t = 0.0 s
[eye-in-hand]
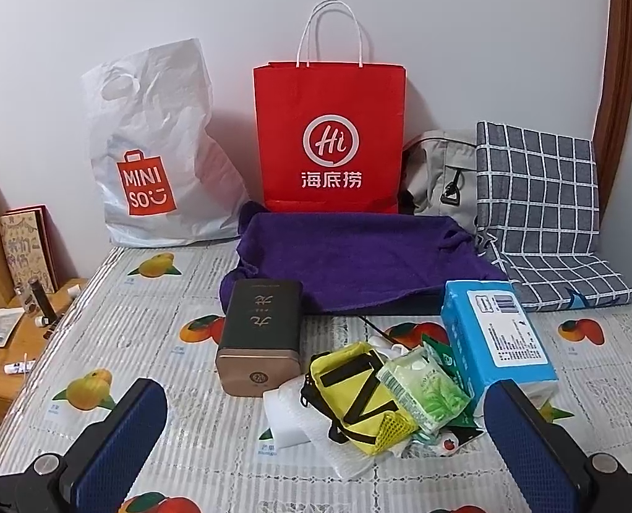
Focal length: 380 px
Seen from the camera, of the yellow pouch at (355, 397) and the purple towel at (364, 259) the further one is the purple towel.
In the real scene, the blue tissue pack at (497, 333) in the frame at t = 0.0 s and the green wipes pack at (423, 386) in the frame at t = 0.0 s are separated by 0.113 meters, point to point.
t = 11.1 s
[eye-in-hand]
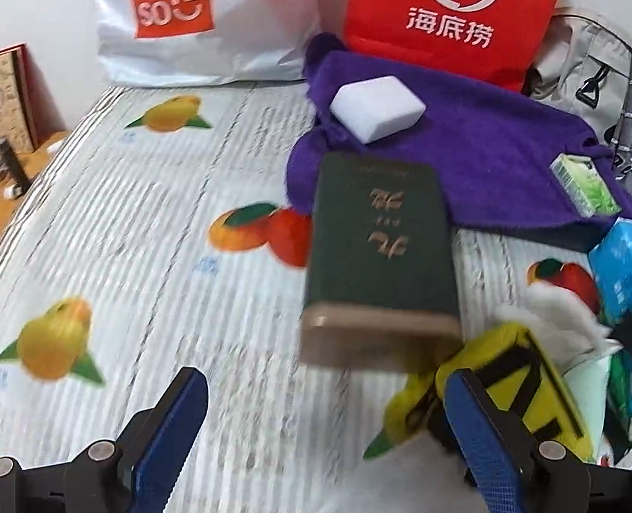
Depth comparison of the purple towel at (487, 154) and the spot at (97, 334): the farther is the purple towel at (487, 154).
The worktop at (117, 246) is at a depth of 0.252 meters.
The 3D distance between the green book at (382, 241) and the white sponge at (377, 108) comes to 0.165 meters.
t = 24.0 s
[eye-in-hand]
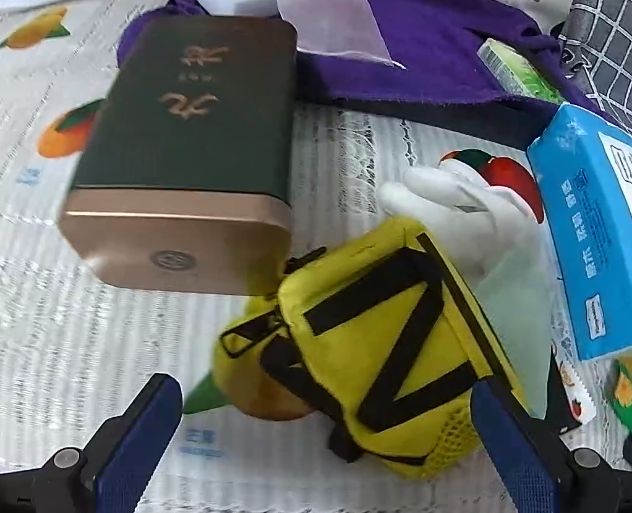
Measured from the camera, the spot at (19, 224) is 0.156 meters away.
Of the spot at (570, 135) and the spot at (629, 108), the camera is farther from the spot at (629, 108).
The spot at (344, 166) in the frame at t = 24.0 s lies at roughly 0.204 meters from the camera.
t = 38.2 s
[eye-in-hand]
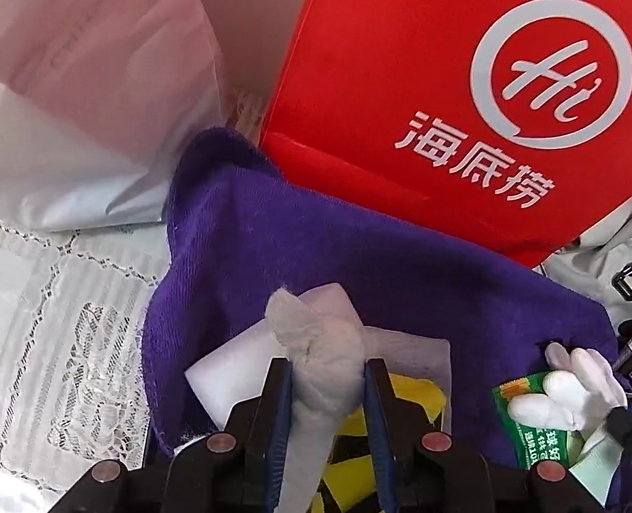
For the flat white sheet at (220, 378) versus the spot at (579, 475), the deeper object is the spot at (579, 475).
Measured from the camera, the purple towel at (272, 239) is 0.202 meters away.
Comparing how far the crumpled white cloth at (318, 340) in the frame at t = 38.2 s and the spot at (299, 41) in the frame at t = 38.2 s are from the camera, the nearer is the crumpled white cloth at (318, 340) in the frame at t = 38.2 s.
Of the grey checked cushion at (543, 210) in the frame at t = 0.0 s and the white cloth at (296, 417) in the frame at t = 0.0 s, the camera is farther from the grey checked cushion.
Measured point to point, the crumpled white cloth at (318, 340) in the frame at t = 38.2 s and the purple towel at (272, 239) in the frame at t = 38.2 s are 0.090 meters apart.
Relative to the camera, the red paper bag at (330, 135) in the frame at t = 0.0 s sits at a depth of 0.563 meters.
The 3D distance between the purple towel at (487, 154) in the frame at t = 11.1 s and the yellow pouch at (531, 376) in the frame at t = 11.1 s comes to 0.240 meters.
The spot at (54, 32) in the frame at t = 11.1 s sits 0.441 meters from the camera.
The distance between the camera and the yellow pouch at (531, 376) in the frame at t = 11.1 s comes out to 0.193 meters.
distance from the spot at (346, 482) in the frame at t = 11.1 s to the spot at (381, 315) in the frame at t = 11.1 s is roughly 0.096 meters
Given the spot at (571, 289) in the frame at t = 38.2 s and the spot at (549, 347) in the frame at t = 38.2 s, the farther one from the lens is the spot at (571, 289) in the frame at t = 38.2 s.
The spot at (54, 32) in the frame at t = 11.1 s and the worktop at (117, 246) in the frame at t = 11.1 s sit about 0.512 meters from each other.
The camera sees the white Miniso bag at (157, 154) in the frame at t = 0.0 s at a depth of 0.484 meters.
